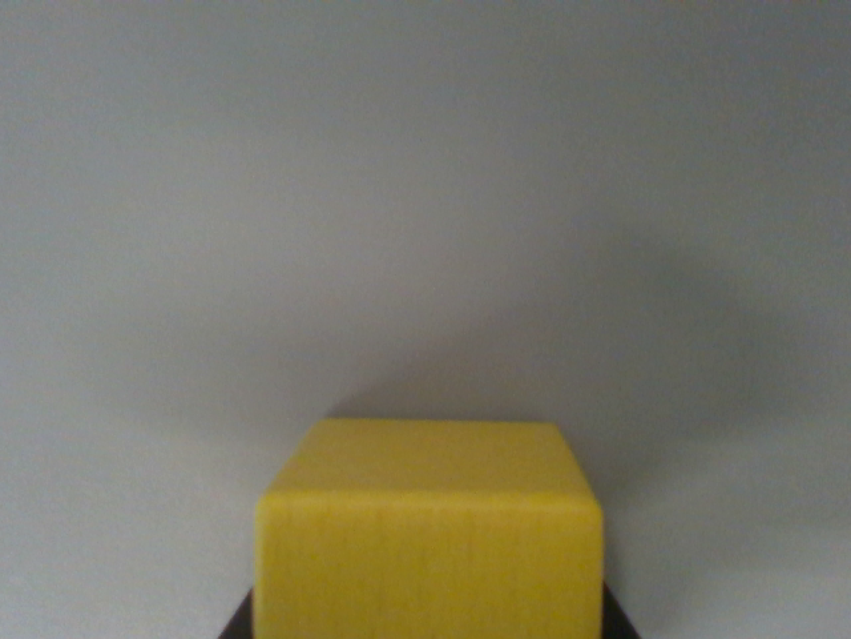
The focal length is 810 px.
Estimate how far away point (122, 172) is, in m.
0.134
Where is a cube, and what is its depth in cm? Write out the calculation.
Position in the image: (403, 529)
Endpoints: (255, 529), (601, 529)
Apparent size = 601 - 255 = 346 px
Physical size ≈ 4.0 cm
Distance from the camera = focal length * physical size / apparent size = 810 * 4.0 / 346 = 9.4 cm
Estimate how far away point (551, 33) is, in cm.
12.9
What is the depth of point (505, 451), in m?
0.116
